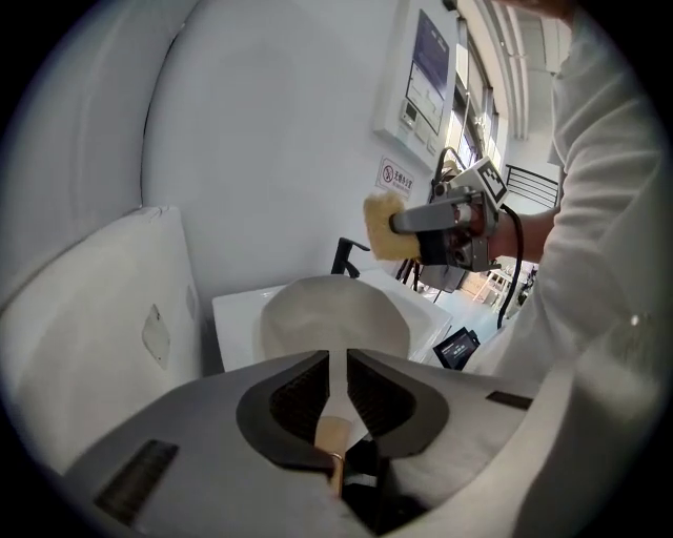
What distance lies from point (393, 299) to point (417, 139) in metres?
0.66

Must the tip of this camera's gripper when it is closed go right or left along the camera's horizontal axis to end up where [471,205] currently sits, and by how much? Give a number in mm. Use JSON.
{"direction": "right", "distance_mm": 160}

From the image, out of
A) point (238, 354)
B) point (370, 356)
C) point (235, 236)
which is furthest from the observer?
point (235, 236)

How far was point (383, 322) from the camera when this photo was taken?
371 millimetres

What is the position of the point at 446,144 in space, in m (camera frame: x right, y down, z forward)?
(0.584, -0.685, 0.613)

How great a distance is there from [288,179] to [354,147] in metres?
0.24

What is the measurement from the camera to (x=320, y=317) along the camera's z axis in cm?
39.7

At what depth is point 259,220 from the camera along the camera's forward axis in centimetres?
36.1

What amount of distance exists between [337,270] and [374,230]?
11.69 inches

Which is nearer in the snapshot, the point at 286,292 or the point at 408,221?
the point at 408,221

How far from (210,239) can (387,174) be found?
620 mm

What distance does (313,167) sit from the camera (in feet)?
1.25

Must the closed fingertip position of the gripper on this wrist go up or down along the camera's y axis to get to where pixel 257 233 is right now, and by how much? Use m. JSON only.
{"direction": "up", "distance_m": 0.150}

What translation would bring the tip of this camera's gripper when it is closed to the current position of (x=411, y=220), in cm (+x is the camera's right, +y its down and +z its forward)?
(7.7, -11.2, 5.8)

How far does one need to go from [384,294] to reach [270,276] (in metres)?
0.33

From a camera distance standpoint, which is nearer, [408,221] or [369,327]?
[408,221]

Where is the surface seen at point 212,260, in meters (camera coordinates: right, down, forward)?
(-0.306, -0.028, 0.329)

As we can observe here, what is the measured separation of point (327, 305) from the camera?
0.41 meters

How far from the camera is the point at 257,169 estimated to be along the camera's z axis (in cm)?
30.1

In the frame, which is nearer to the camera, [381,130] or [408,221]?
[408,221]

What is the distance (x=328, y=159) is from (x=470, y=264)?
1.404ft

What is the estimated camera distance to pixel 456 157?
70.7 cm

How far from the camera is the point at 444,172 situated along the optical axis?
743 millimetres

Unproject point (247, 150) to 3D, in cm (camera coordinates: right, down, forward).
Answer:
(-19.6, -26.4, 26.8)

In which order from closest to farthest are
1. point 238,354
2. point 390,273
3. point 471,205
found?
point 471,205 < point 238,354 < point 390,273

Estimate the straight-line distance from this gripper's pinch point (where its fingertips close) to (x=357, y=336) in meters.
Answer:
0.29

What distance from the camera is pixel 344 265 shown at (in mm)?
467
